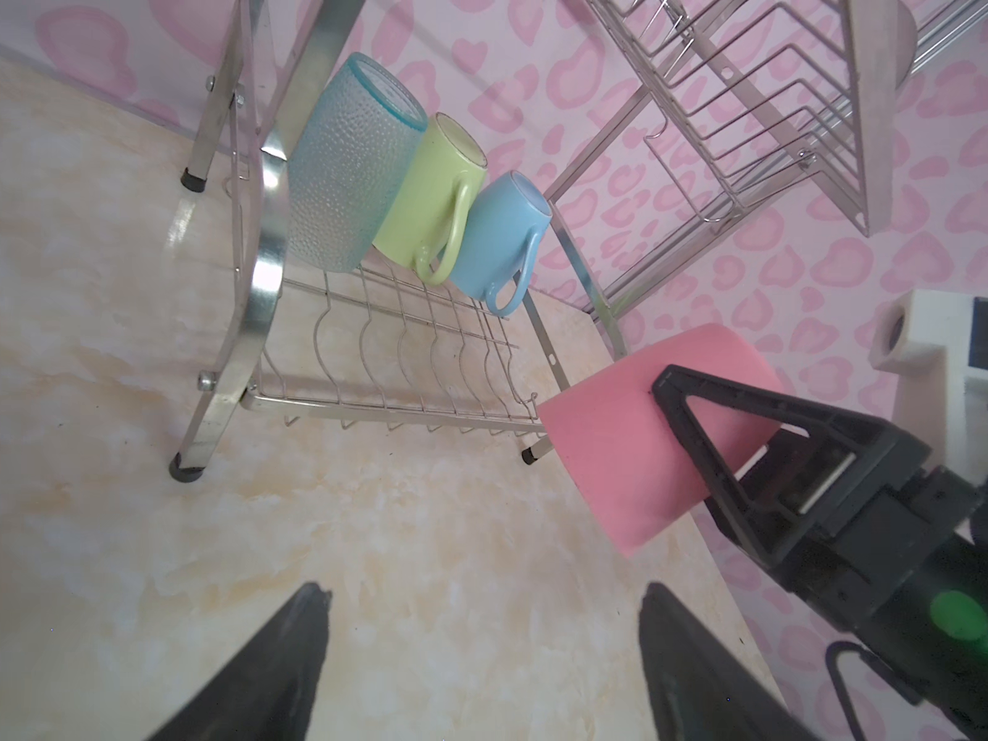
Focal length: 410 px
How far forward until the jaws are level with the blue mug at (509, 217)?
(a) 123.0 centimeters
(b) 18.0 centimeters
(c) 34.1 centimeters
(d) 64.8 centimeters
(c)
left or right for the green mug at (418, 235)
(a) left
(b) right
(a)
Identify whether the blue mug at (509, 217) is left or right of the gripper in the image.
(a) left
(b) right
(b)
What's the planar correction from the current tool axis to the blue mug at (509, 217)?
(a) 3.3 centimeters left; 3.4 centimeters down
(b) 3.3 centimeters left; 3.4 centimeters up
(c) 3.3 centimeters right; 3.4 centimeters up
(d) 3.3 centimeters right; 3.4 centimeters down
(c)
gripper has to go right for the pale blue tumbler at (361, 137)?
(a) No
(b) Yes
(a)
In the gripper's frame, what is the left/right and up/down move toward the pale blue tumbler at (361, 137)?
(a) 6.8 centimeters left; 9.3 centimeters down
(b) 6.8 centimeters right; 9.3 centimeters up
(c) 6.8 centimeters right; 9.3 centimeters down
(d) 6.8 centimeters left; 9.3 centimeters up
(d)
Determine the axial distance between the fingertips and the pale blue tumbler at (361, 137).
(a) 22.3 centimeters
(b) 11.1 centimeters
(a)
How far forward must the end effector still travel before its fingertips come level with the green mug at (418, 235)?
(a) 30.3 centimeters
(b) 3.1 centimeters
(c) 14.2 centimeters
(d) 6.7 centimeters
(a)
